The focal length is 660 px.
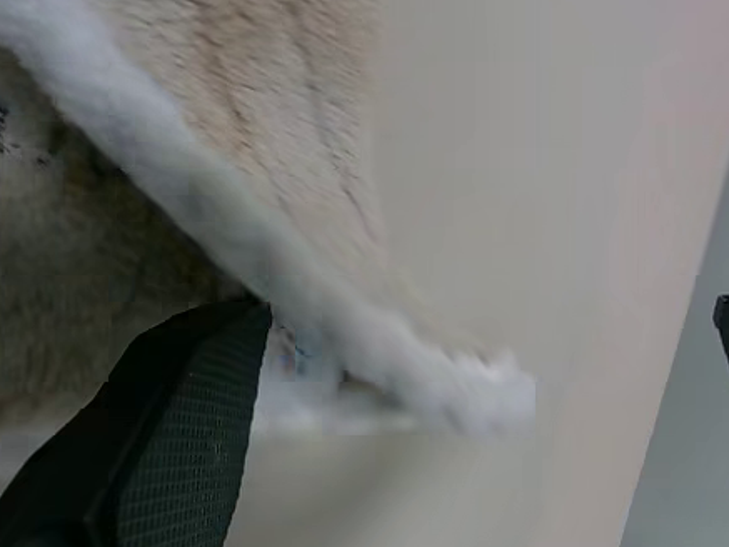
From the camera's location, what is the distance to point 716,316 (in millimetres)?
101

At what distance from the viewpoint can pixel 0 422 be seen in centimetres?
8.5

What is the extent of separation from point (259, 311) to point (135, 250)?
1.7 cm

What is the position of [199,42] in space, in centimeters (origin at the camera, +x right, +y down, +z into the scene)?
(-2.2, -3.2, 9.1)

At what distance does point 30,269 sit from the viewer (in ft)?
0.28

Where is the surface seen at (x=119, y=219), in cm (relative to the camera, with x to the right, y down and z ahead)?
(-3.0, -0.7, 8.5)

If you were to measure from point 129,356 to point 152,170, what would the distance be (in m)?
0.02

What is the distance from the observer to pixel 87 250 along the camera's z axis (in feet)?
0.28

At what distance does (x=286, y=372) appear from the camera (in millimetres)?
106

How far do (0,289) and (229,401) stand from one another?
0.03 meters

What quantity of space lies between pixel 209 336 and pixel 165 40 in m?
0.04

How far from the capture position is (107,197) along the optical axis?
0.277 feet

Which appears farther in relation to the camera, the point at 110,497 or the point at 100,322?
the point at 100,322

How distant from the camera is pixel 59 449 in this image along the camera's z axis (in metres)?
0.06

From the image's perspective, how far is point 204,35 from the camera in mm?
91

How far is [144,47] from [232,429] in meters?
0.05

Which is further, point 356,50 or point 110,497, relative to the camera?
point 356,50

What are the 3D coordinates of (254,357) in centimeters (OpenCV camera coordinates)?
(-1.4, 1.1, 8.6)

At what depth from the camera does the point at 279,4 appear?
0.319ft

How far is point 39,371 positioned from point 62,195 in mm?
22
